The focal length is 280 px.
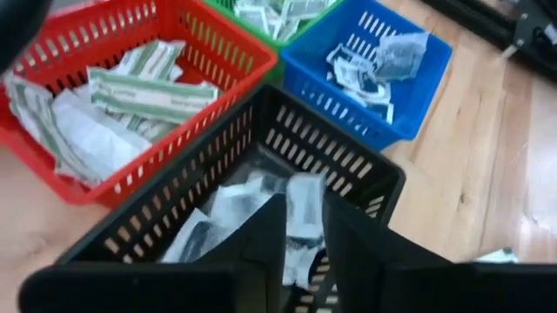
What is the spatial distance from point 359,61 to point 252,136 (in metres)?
0.169

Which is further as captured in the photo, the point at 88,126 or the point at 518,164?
the point at 518,164

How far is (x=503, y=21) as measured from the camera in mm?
438

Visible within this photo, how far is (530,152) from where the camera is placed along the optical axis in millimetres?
313

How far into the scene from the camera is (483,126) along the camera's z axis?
0.316 metres

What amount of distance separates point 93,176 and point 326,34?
226 millimetres

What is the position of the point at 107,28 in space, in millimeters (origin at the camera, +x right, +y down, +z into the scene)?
(-120, -91, 194)

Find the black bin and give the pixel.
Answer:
(348,165)

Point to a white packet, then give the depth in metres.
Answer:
(305, 204), 0.196 metres

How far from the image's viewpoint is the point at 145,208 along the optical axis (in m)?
0.140

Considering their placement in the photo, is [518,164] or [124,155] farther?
[518,164]

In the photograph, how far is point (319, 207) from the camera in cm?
19.9

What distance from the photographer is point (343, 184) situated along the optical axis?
20.4 centimetres

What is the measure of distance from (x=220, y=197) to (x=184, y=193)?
0.098 feet

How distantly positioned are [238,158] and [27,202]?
5.02 inches

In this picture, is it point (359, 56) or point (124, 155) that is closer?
point (124, 155)

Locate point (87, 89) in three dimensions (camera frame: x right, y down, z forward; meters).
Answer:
(-0.137, -0.050, 0.198)

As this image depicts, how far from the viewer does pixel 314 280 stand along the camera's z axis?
0.168m

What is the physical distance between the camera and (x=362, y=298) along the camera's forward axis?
0.227 ft
